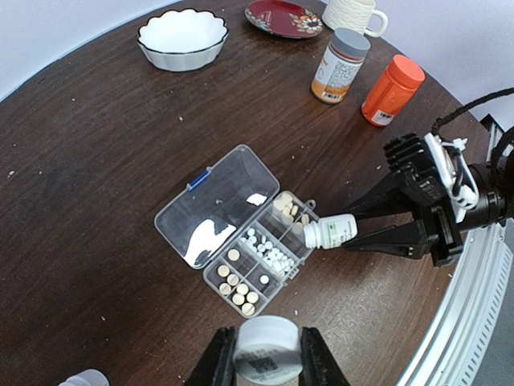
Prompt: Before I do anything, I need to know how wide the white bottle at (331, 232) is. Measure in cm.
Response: Just about 2.8 cm.

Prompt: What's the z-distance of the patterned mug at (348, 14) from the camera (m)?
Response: Somewhere near 0.437 m.

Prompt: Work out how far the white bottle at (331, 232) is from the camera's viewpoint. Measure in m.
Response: I'd say 0.235 m.

